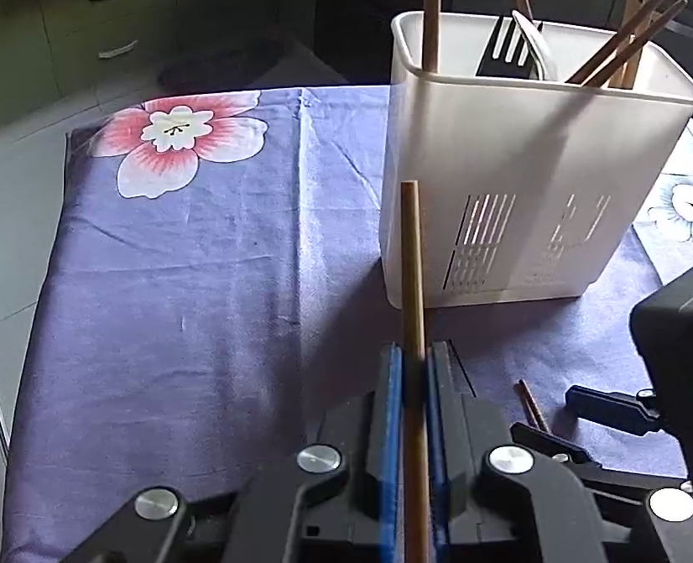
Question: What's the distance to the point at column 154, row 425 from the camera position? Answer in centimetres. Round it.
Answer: About 25 centimetres.

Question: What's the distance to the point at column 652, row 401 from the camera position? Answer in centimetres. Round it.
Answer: About 22 centimetres.

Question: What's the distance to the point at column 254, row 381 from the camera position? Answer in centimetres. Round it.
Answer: About 27 centimetres.

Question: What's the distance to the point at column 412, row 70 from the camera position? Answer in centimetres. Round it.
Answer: About 18 centimetres.

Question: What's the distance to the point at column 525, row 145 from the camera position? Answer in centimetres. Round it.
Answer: About 20 centimetres.

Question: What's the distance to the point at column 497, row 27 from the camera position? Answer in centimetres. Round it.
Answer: About 22 centimetres.

